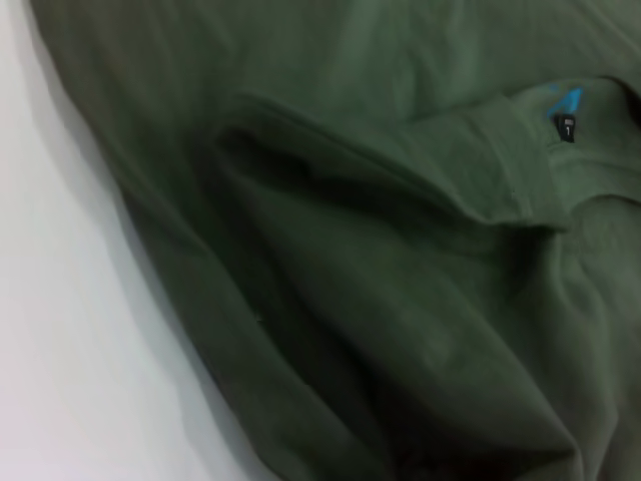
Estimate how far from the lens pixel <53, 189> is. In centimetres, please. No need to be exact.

~17 cm.

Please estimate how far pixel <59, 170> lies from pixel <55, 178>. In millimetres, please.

~3 mm.

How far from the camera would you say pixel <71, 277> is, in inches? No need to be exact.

~7 in.

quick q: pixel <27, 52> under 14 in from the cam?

Yes.

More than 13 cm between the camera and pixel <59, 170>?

Yes.

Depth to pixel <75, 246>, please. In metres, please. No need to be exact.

~0.17 m.

